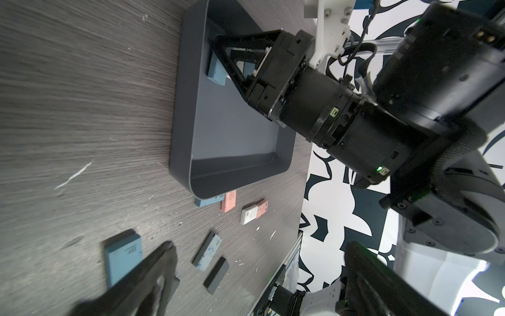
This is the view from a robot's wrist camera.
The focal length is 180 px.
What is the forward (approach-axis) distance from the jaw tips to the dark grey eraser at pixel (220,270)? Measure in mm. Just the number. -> 109
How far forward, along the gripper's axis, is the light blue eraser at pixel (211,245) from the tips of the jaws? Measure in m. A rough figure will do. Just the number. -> 0.11
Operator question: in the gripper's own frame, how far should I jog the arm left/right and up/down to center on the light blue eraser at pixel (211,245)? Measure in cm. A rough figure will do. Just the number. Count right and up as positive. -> (-7, -14)
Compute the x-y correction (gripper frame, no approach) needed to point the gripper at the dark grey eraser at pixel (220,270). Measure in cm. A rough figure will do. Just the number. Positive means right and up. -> (-6, -20)
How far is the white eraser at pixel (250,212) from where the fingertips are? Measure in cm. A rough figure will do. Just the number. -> 25
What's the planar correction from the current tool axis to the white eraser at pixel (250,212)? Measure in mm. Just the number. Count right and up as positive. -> (-13, -159)
